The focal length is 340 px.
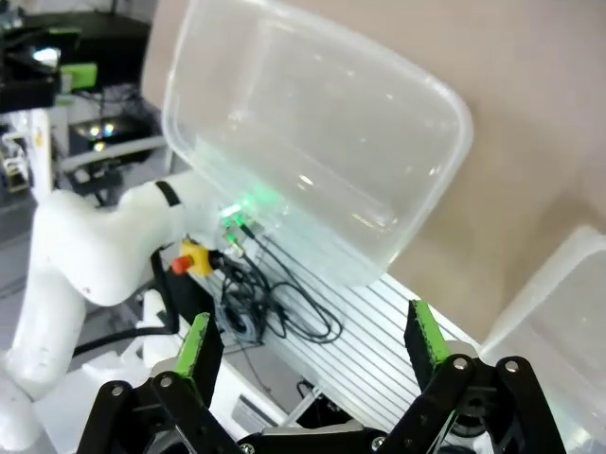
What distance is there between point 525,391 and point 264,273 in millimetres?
675

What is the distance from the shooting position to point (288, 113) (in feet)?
1.36

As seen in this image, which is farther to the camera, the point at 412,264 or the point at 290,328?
the point at 290,328

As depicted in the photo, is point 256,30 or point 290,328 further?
point 290,328

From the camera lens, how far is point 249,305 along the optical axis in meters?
0.76

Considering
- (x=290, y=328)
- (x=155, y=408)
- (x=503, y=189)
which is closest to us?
(x=155, y=408)

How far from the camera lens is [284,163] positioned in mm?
447

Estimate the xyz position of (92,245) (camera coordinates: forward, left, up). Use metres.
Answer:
(0.419, 0.295, -0.016)

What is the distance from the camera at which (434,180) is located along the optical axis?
0.34m

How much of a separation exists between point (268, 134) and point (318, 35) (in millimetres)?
148

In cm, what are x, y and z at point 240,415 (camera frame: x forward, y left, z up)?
(82.3, 16.9, -48.7)

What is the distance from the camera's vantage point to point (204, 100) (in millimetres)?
487

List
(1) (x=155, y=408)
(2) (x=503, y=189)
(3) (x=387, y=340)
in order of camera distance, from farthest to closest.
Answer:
1. (3) (x=387, y=340)
2. (2) (x=503, y=189)
3. (1) (x=155, y=408)

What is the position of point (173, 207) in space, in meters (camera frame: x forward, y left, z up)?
(0.540, 0.214, 0.043)

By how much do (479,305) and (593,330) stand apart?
0.15 metres

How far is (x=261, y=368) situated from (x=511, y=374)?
792mm

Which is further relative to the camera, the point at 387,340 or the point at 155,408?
the point at 387,340

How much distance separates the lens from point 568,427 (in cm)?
32.1

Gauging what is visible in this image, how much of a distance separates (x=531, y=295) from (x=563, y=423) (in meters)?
0.23

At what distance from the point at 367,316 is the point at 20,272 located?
3531 millimetres

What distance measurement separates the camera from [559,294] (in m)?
0.30

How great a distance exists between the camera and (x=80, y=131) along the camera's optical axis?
5.902ft

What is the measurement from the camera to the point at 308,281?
68.7cm
